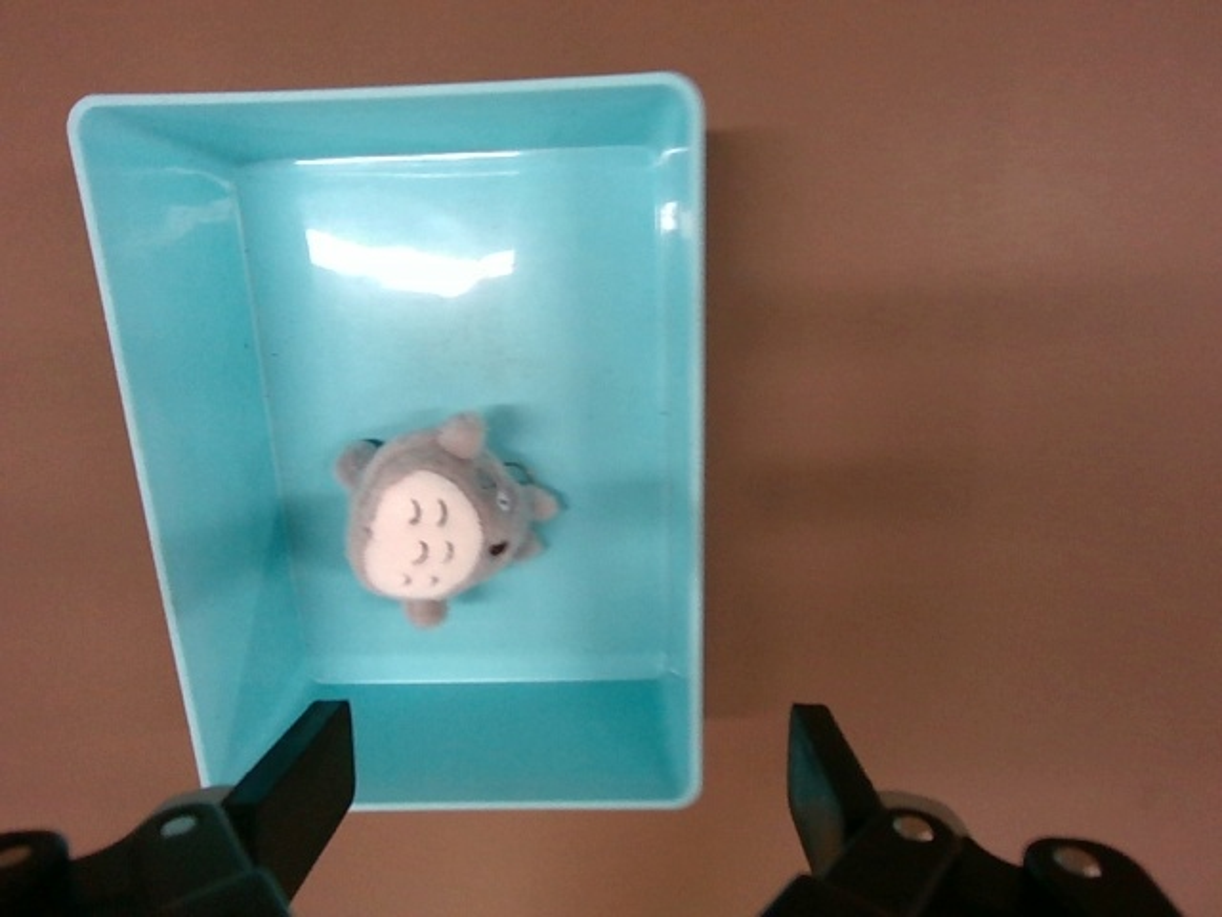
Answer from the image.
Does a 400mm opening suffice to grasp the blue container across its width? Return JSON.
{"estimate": true}

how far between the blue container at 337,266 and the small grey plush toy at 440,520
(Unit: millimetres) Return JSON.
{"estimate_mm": 150}

